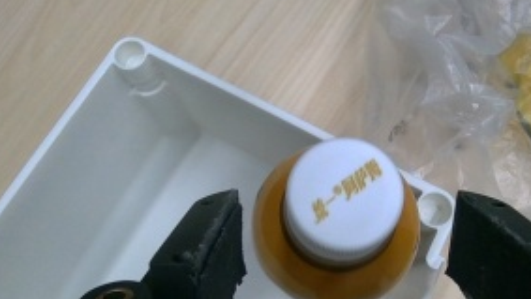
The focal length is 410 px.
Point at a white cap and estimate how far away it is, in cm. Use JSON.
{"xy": [342, 198], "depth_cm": 9.9}
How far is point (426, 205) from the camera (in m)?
0.191
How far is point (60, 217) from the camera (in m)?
0.226
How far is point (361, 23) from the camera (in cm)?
30.6
